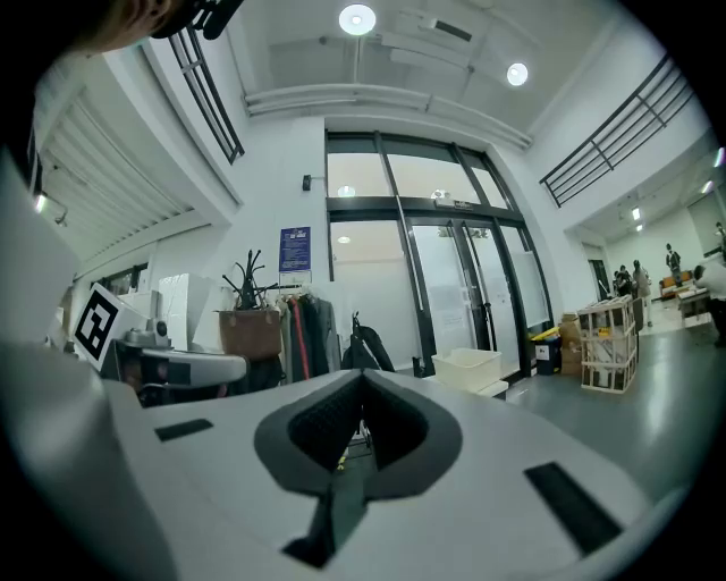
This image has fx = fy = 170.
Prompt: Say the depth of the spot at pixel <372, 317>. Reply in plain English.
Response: Its depth is about 1.83m.

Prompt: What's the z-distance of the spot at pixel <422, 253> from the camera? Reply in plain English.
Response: Roughly 2.04m.

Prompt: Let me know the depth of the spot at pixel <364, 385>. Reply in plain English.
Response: It's about 0.10m away.

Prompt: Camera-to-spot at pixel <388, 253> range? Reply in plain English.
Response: The spot at pixel <388, 253> sits about 2.02m away.

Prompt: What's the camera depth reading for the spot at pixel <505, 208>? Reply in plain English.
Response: Estimated at 2.54m.

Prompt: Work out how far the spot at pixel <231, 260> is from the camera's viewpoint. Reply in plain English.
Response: 1.44m.

